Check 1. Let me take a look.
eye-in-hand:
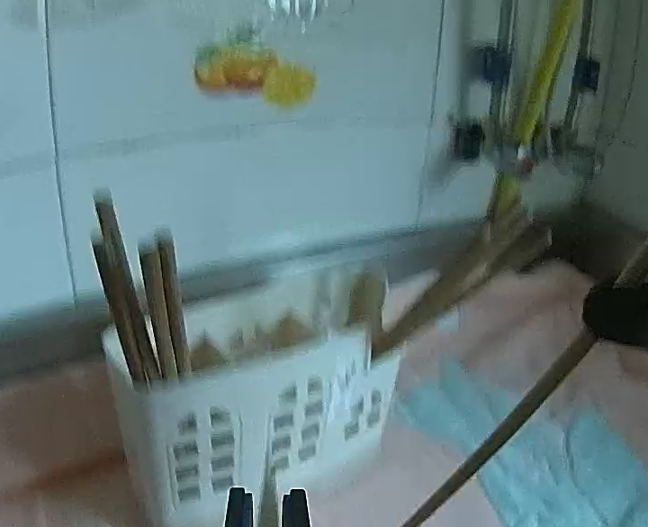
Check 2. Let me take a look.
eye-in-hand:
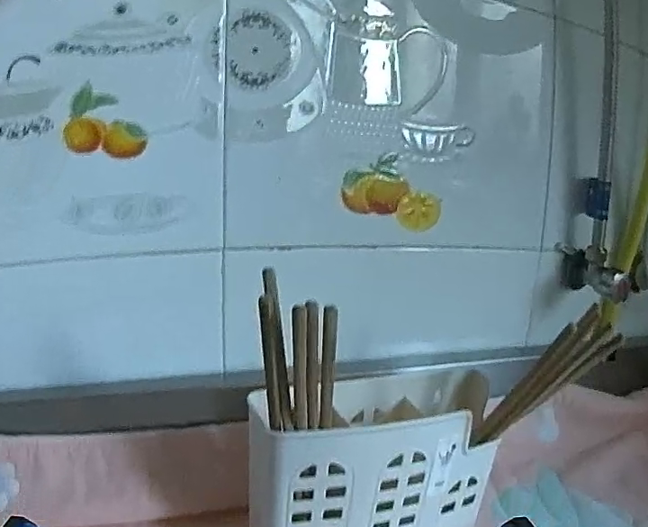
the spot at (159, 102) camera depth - 16 inches
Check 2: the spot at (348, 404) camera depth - 16 inches
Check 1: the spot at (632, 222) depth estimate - 26 inches
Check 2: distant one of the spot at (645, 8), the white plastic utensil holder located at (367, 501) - the spot at (645, 8)
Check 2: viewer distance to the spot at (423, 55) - 19 inches
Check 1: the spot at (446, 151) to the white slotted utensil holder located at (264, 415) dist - 14 inches
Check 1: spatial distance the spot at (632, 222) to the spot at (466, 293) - 18 inches
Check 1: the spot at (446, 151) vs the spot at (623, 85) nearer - the spot at (446, 151)
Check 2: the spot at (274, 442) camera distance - 13 inches
